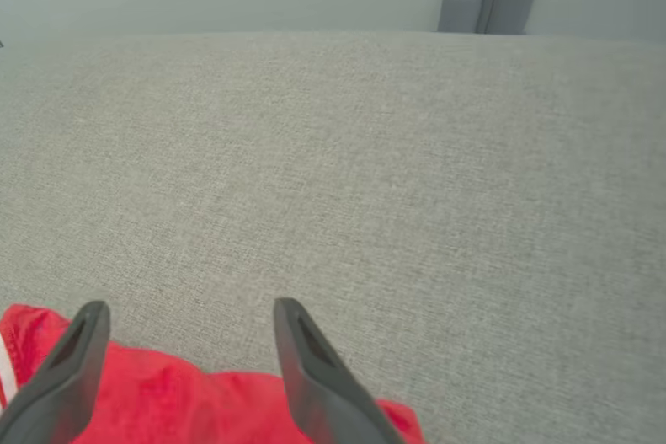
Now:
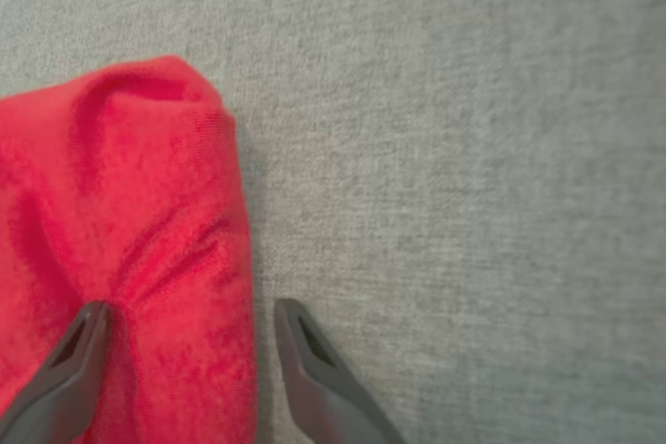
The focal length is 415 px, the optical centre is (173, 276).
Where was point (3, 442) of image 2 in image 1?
on the gripper
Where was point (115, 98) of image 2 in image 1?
hidden
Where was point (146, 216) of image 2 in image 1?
out of view
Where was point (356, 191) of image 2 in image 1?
out of view
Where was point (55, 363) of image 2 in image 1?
on the gripper
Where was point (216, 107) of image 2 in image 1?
out of view
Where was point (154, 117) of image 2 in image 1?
hidden
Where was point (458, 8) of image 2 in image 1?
[567, 435]
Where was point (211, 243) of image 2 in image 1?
out of view
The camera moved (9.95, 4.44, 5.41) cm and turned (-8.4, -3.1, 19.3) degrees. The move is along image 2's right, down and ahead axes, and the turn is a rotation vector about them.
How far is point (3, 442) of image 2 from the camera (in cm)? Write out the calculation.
Match in image 1: it moves with the camera, so can't triangulate
Depth ≈ 6.8 cm
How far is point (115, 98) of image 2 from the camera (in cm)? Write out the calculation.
Match in image 1: hidden, so can't triangulate
Depth ≈ 10.1 cm
